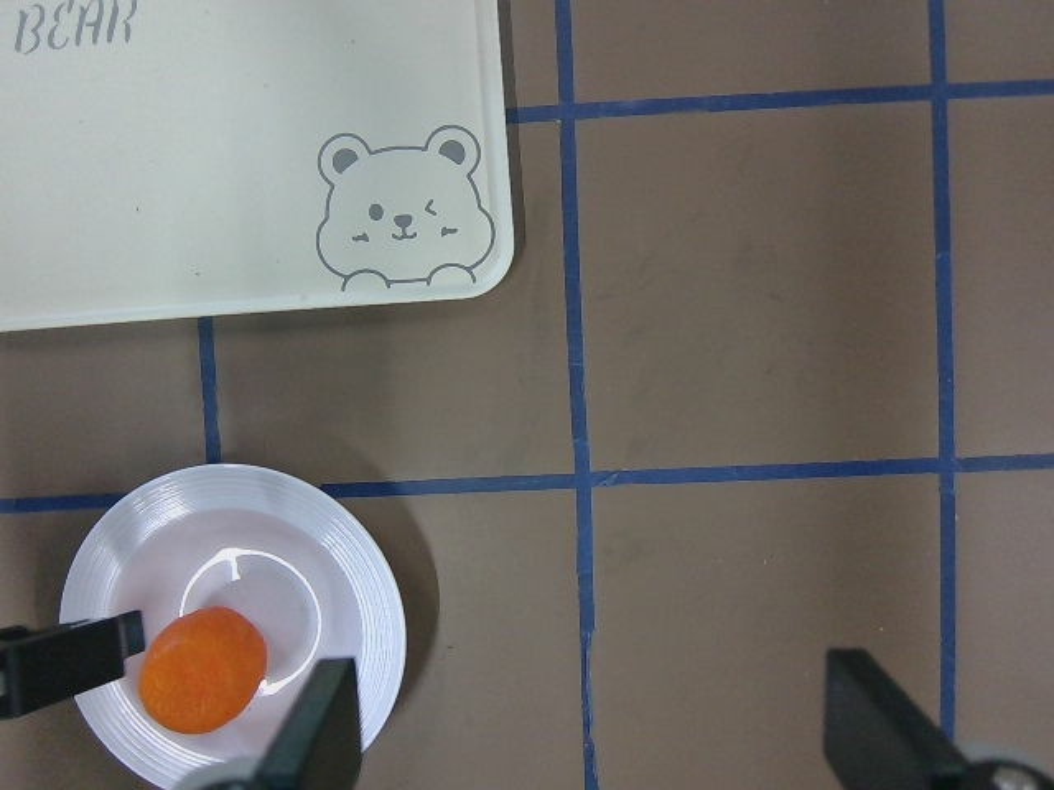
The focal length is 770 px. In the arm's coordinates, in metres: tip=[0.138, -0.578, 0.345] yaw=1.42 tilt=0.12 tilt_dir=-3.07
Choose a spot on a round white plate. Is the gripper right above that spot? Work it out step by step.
Round white plate: pixel (247, 539)
Where the gripper would land: (565, 484)
Error right in the image ≈ -0.209 m
Error up in the image ≈ -0.031 m
Image right, in the arm's axes = (cos(yaw), sin(yaw)) = (cos(1.42), sin(1.42)) = (0.150, 0.989)
Image up, in the arm's axes = (-sin(yaw), cos(yaw)) = (-0.989, 0.150)
Move = error right * image right + error up * image up = -0.209 * (0.150, 0.989) + (-0.031) * (-0.989, 0.150) = (-0.001, -0.211) m
Goal = tip + move = (0.138, -0.578) + (-0.001, -0.211) = (0.137, -0.789) m
Length of the move = sqrt((-0.001)^2 + (-0.211)^2) = 0.211 m
Lined up (within 0.02 m)? 0.211 >= 0.02, so no
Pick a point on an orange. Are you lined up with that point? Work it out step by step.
Orange: pixel (206, 662)
Where the gripper would land: (565, 484)
Error right in the image ≈ -0.216 m
Error up in the image ≈ -0.096 m
Image right, in the arm's axes = (cos(yaw), sin(yaw)) = (cos(1.42), sin(1.42)) = (0.150, 0.989)
Image up, in the arm's axes = (-sin(yaw), cos(yaw)) = (-0.989, 0.150)
Move = error right * image right + error up * image up = -0.216 * (0.150, 0.989) + (-0.096) * (-0.989, 0.150) = (0.063, -0.228) m
Goal = tip + move = (0.138, -0.578) + (0.063, -0.228) = (0.201, -0.806) m
Length of the move = sqrt(0.063^2 + (-0.228)^2) = 0.237 m
Lined up (within 0.02 m)? 0.237 >= 0.02, so no
